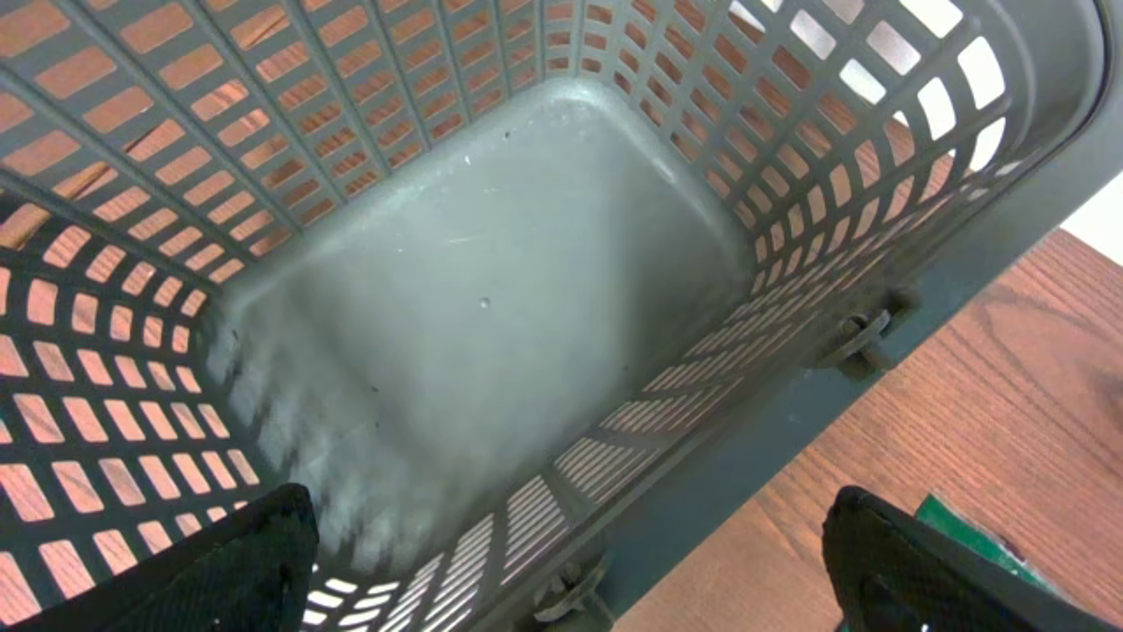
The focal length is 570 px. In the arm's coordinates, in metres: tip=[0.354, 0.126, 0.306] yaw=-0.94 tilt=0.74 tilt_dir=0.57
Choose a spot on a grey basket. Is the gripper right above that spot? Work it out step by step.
Grey basket: at (618, 186)
Going straight down, the gripper lands at: (536, 492)
Offset right in the image ~ 0.055 m
Offset up in the image ~ 0.218 m
Image right, in the arm's axes = (cos(yaw), sin(yaw)) = (cos(-0.94), sin(-0.94)) = (0.590, -0.808)
Image up, in the arm's axes = (-sin(yaw), cos(yaw)) = (0.808, 0.590)
Move = offset right * image right + offset up * image up = 0.055 * (0.590, -0.808) + 0.218 * (0.808, 0.590) = (0.209, 0.084) m
New position = tip + move = (0.354, 0.126) + (0.209, 0.084) = (0.563, 0.210) m
Length of the move = sqrt(0.209**2 + 0.084**2) = 0.225 m
Lined up (within 0.02 m)? 0.225 >= 0.02, so no
